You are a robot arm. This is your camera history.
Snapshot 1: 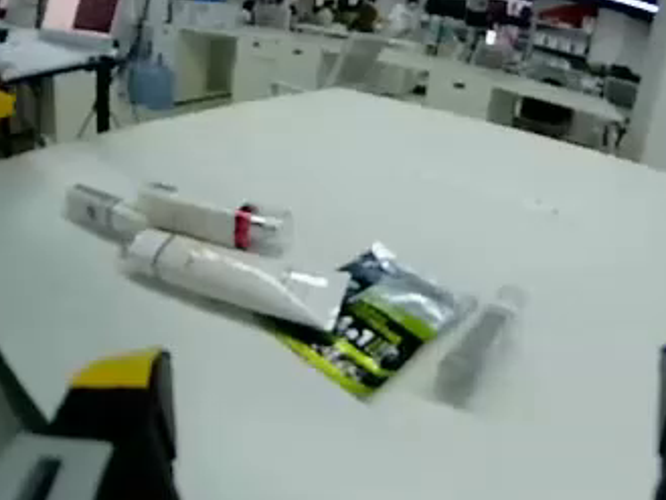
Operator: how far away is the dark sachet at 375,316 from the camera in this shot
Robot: 33.0 cm
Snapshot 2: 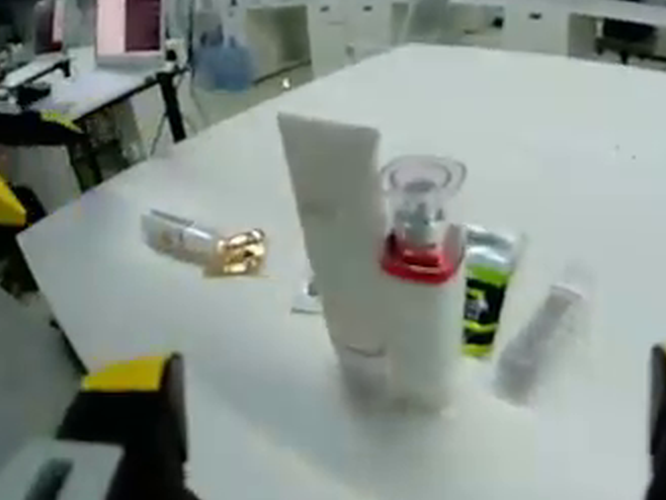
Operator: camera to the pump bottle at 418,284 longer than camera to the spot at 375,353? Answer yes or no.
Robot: no
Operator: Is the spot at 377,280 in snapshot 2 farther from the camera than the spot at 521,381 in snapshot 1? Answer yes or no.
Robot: no
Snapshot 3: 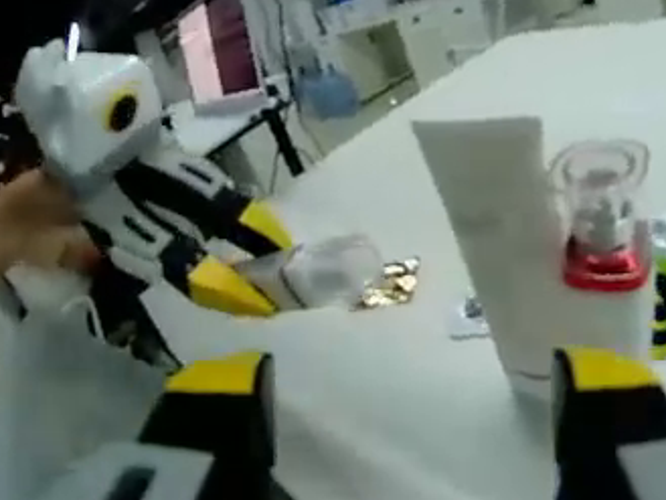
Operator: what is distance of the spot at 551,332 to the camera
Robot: 18.3 cm
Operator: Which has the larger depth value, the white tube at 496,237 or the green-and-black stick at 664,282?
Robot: the green-and-black stick
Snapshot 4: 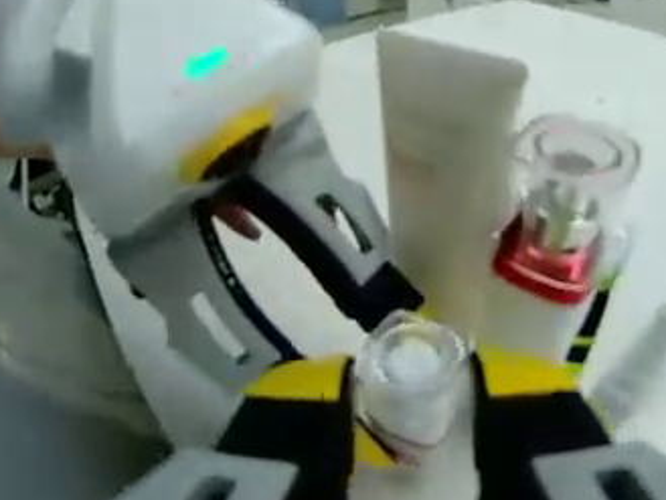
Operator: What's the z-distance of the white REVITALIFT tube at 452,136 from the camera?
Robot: 13.2 cm
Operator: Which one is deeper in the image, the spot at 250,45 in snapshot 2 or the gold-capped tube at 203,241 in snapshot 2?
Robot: the spot at 250,45 in snapshot 2
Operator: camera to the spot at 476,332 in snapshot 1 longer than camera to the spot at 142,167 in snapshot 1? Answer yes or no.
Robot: no
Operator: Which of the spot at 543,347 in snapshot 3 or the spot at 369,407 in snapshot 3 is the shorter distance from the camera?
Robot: the spot at 543,347 in snapshot 3
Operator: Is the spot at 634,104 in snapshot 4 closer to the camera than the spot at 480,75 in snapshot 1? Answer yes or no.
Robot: yes
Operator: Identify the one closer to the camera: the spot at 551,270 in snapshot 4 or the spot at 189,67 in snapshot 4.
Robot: the spot at 189,67 in snapshot 4
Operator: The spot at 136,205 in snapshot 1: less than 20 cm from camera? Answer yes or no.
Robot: no
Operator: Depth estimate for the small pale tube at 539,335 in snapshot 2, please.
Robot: 25.9 cm
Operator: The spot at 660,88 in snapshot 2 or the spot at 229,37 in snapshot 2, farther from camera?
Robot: the spot at 229,37 in snapshot 2
